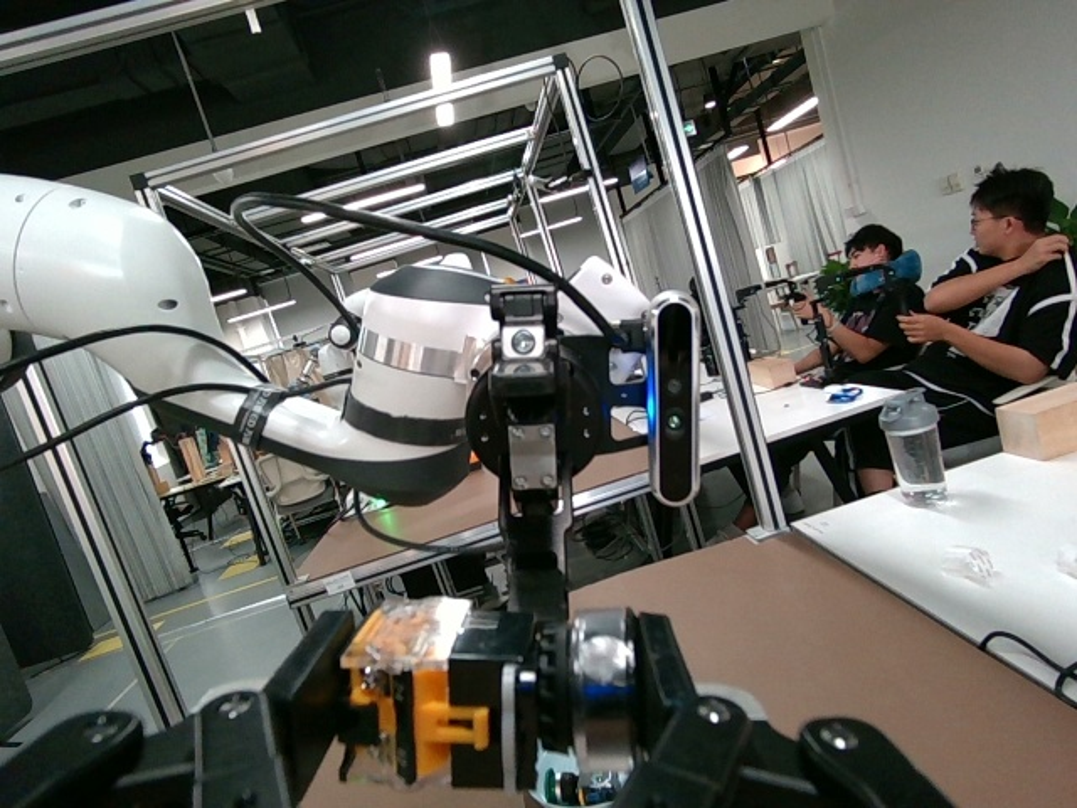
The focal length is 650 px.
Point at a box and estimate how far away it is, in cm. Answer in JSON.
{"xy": [1037, 425], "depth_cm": 118.9}
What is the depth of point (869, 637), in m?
0.843
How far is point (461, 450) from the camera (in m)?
0.447
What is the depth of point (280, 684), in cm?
11.9
